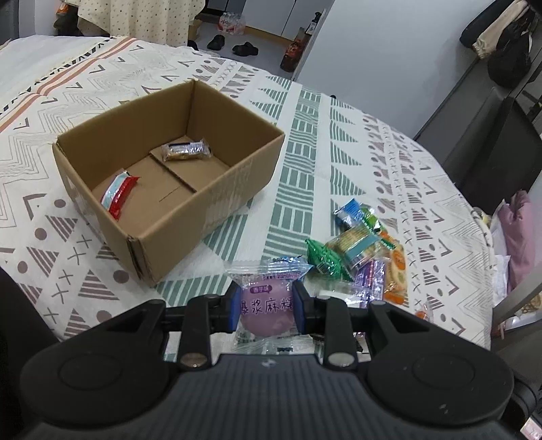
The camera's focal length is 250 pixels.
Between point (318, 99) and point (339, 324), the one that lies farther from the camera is point (318, 99).
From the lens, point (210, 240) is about 27 cm away.
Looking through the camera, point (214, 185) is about 19 cm away.
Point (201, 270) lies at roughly 25 cm from the camera.
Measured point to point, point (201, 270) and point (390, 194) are 37 cm apart.
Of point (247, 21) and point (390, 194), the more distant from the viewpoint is point (247, 21).
